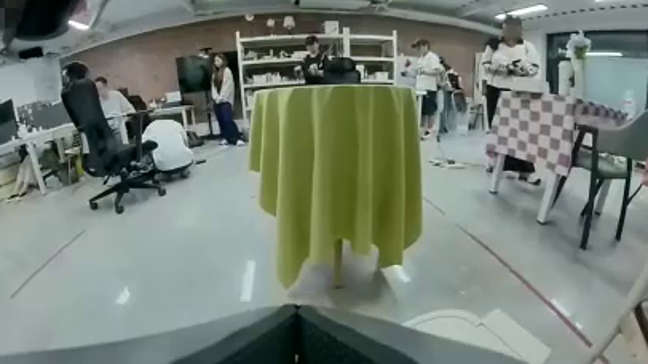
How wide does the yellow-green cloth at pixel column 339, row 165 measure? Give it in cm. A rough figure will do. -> 57 cm
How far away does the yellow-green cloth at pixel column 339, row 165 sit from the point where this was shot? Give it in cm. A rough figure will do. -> 68 cm
